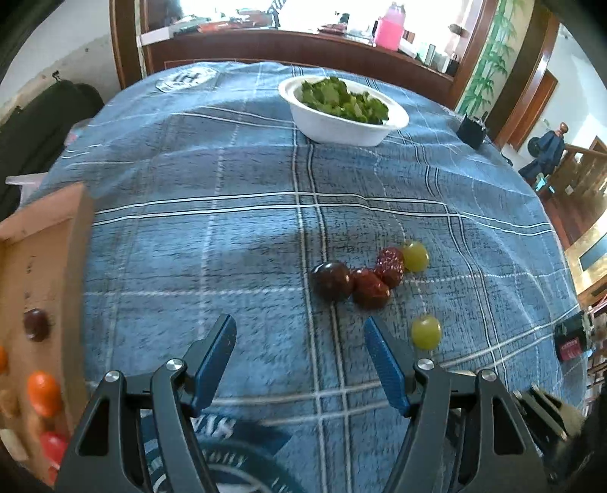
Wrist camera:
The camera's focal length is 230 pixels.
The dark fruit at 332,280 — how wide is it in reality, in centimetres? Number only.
2.3
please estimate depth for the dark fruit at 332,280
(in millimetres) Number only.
137
